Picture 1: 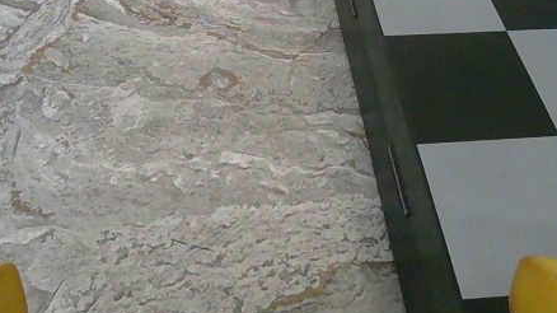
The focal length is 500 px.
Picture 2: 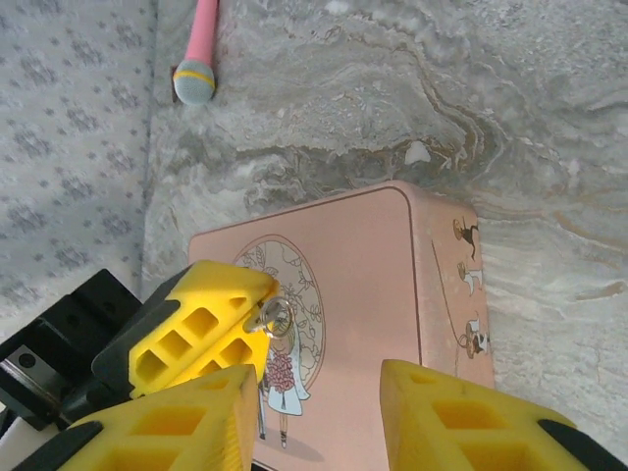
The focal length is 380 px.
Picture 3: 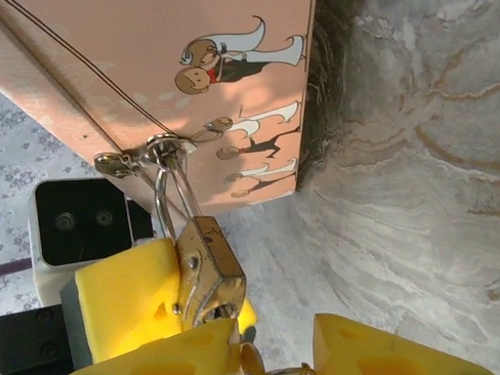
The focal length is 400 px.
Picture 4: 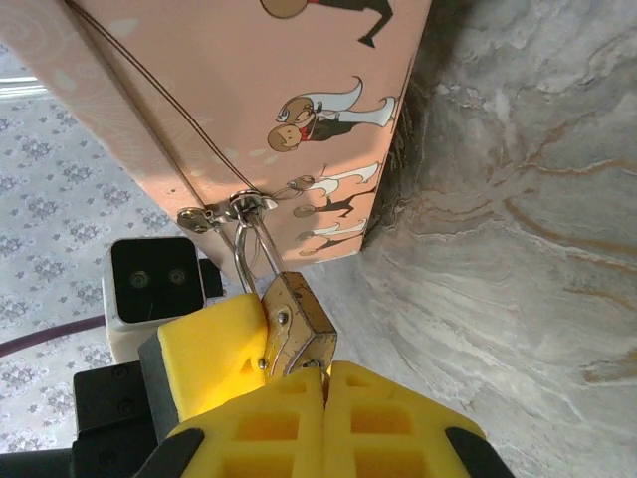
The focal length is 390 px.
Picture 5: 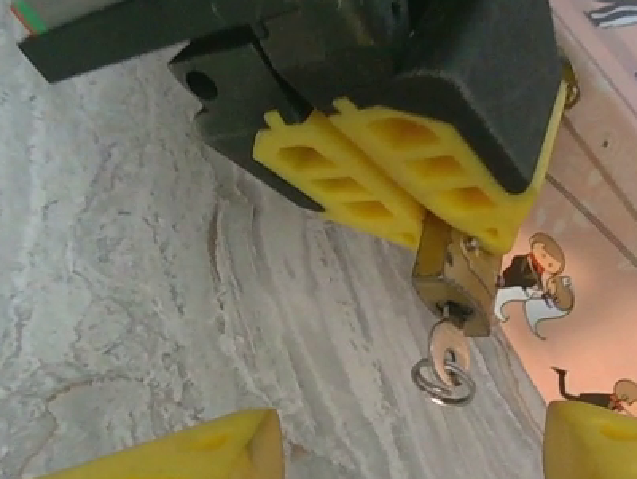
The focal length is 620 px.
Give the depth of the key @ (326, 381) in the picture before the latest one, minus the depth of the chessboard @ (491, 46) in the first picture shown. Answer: -7.1 cm
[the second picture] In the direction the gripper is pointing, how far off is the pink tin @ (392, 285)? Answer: about 10.0 cm
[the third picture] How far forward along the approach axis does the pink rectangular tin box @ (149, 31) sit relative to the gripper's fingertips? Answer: about 3.8 cm
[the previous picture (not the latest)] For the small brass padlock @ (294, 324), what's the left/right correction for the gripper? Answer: 0.8 cm to the left
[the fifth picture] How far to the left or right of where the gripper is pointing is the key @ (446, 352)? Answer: 0.8 cm to the right
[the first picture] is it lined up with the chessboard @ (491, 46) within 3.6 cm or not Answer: no
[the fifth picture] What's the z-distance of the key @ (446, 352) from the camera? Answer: about 13.9 cm
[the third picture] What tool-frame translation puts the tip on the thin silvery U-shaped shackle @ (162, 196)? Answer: 4.2 cm to the left, 0.4 cm up, 6.4 cm forward
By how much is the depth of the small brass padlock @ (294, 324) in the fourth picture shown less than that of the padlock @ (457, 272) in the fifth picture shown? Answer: 3.2 cm
